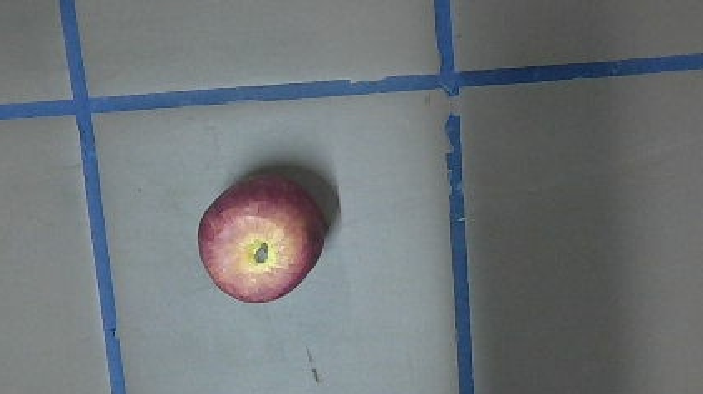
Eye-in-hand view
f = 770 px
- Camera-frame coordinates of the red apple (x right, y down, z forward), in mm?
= (-64, 30, 449)
